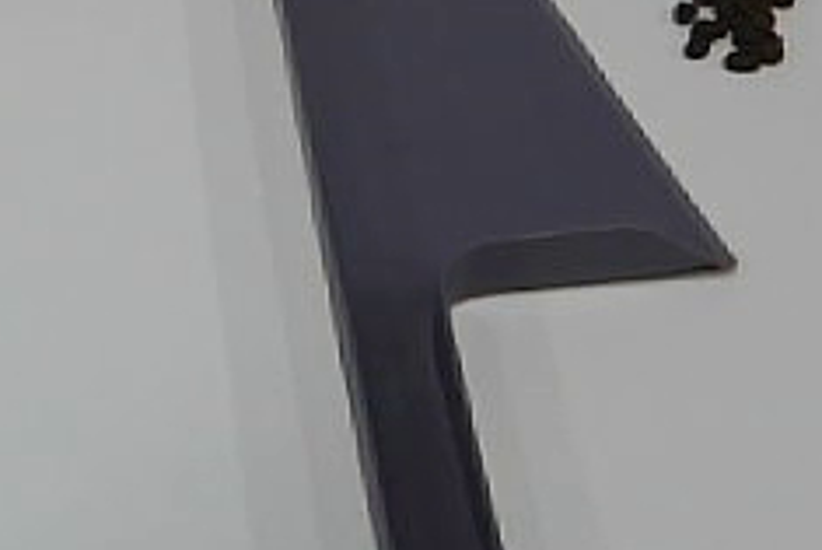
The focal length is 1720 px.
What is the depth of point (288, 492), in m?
0.437
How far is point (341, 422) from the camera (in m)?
0.452
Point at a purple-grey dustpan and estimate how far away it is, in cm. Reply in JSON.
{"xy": [452, 145], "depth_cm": 51.7}
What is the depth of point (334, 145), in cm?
52.0
